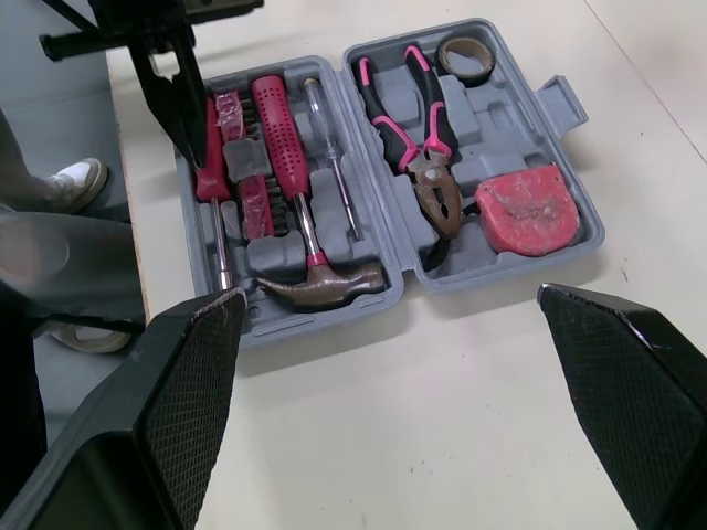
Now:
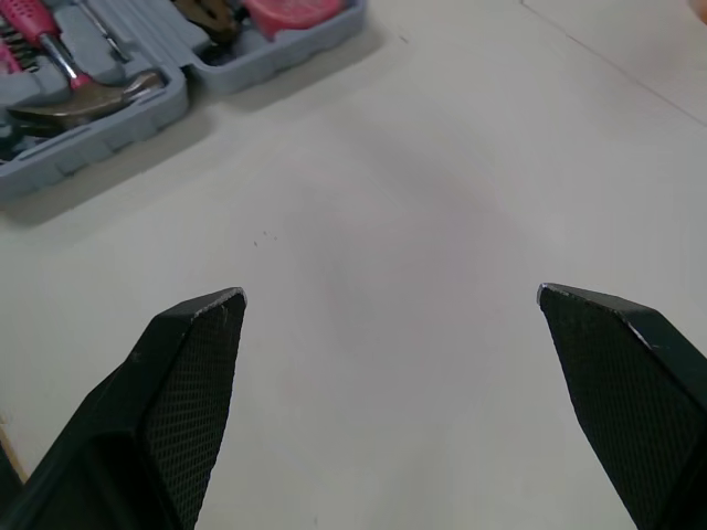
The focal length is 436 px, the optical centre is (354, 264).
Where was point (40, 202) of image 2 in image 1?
[260, 367]
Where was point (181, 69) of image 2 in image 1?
[402, 273]
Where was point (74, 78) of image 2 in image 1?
[312, 254]
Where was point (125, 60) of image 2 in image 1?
[356, 238]
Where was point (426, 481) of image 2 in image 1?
out of view
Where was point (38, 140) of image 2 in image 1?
[271, 307]
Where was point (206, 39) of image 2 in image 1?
[432, 241]
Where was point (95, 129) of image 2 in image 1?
[319, 322]
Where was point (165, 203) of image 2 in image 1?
[355, 403]
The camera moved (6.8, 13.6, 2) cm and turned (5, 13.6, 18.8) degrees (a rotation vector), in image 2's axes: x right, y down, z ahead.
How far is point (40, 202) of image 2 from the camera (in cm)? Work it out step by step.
Same point in image 1: (260, 367)
Lens distortion: small
With the camera's turn undone = (260, 367) rotated by (-5, -13.6, -18.8) degrees = (192, 463)
Parallax in y = 463 − 202 = 261 px
Pixels from centre = 463 − 264 = 199 px
Depth = (focal length × move down − pixels from centre × move ahead) / parallax = (436 × 13.6 − 199 × 2) / 261 = (5929.6 − 398) / 261 = 5531.6 / 261 = 21.2 cm
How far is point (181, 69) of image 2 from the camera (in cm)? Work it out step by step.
Same point in image 1: (402, 273)
Lens distortion: small
With the camera's turn undone = (402, 273) rotated by (-5, -13.6, -18.8) degrees = (306, 312)
Parallax in y = 312 − 69 = 243 px
Pixels from centre = 312 − 264 = 48 px
Depth = (focal length × move down − pixels from centre × move ahead) / parallax = (436 × 13.6 − 48 × 2) / 243 = (5929.6 − 96) / 243 = 5833.6 / 243 = 24.0 cm
